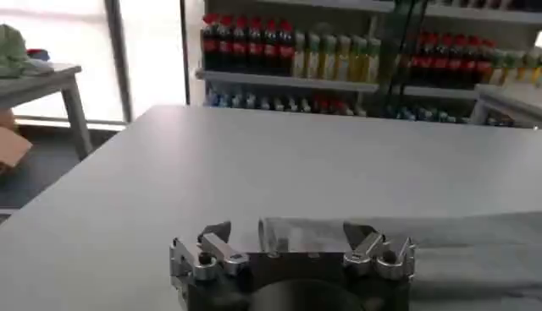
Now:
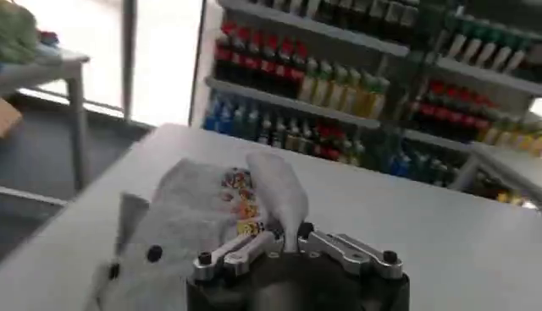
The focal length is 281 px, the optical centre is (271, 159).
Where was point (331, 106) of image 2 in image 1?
[326, 77]
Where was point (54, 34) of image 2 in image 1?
[45, 51]
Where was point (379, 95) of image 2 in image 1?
[373, 57]
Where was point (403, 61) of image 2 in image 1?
[391, 17]
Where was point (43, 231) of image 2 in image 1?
[44, 199]
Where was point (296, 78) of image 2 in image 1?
[286, 54]
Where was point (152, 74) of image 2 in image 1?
[147, 82]
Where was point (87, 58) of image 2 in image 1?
[79, 68]
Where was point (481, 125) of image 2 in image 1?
[484, 68]
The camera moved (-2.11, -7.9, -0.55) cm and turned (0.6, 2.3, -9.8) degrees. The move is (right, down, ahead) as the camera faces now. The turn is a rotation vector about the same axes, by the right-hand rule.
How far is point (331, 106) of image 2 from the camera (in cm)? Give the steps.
Same point in image 1: (326, 77)
Lens distortion: small
With the camera's turn undone = (326, 77) rotated by (-0.6, -2.3, 9.8) degrees = (327, 90)
Parallax in y = 90 − 106 = -16 px
Pixels from centre = 90 − 159 = -69 px
Depth = (focal length × move down − pixels from centre × move ahead) / parallax = (281 × (-7.9) − (-69) × (-0.55)) / (-16) = (-2219.9 − 37.95) / (-16) = -2257.85 / (-16) = 141.1 cm
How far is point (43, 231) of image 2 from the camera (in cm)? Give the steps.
Same point in image 1: (44, 199)
Lens distortion: small
With the camera's turn undone = (44, 199) rotated by (-0.6, -2.3, 9.8) degrees = (21, 162)
Parallax in y = 162 − 231 = -69 px
Pixels from centre = 162 − 159 = 3 px
Depth = (focal length × move down − pixels from centre × move ahead) / parallax = (281 × (-7.9) − 3 × (-0.55)) / (-69) = (-2219.9 − (-1.65)) / (-69) = -2218.25 / (-69) = 32.1 cm
